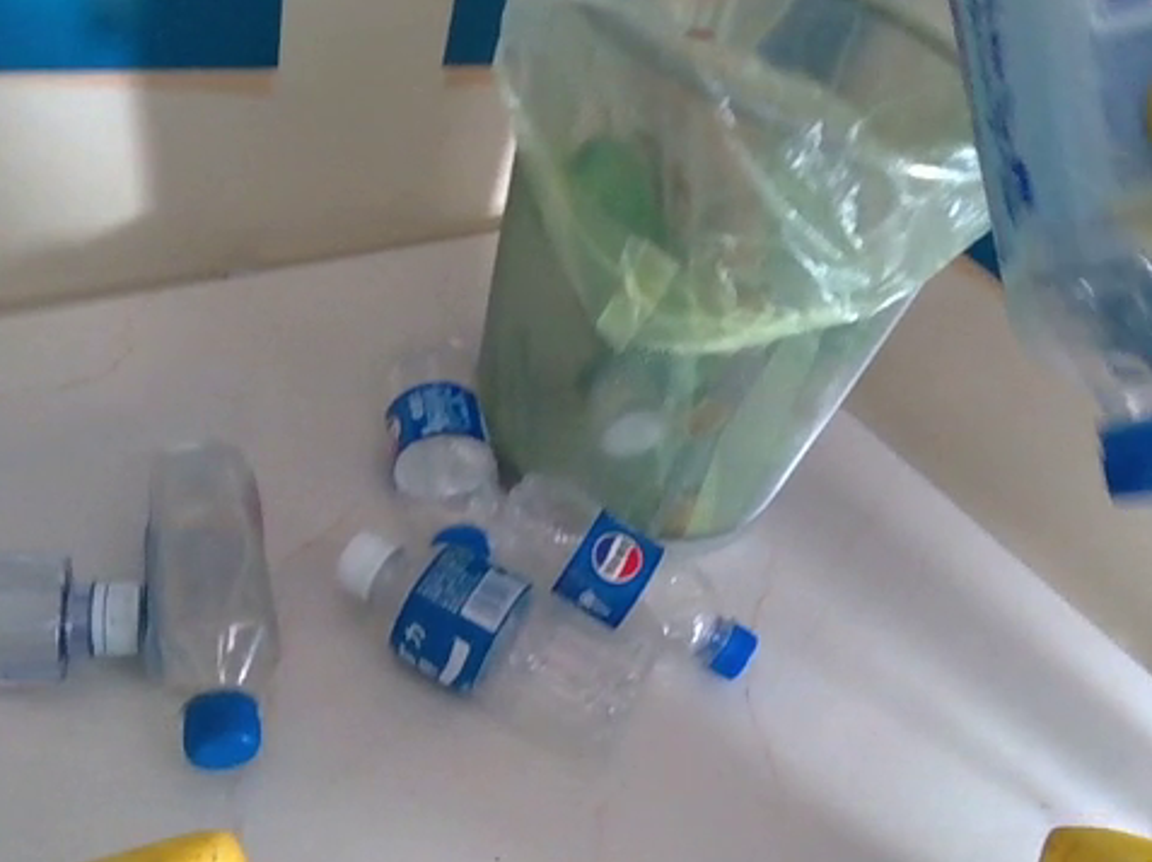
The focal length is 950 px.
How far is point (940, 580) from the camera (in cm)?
66.3
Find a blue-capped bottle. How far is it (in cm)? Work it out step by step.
Location: (554, 529)
Edges: (503, 501), (752, 653)
Span in pixels = sqrt((752 - 503)^2 + (653 - 501)^2) = 292 px
Physical span: about 16.0 cm
Distance from the camera = focal length * physical span / span in pixels = 950 * 16.0 / 292 = 52.1 cm
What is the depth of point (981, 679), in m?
0.609
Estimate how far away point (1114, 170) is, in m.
0.203
